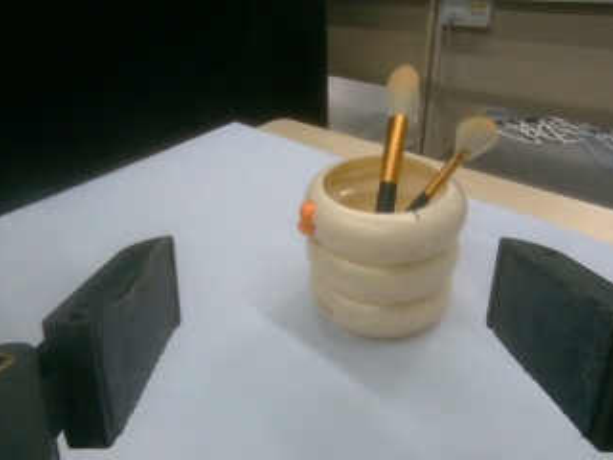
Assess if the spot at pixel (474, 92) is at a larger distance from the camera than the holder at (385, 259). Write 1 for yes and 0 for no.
1
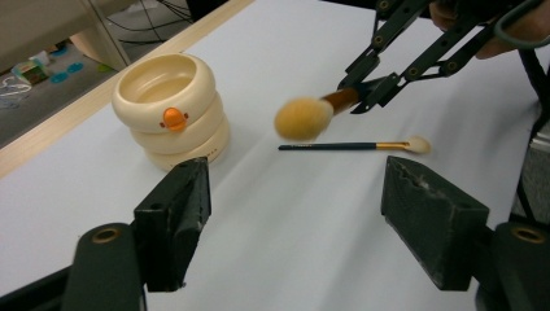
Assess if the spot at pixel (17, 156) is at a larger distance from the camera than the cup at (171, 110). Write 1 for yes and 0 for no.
1
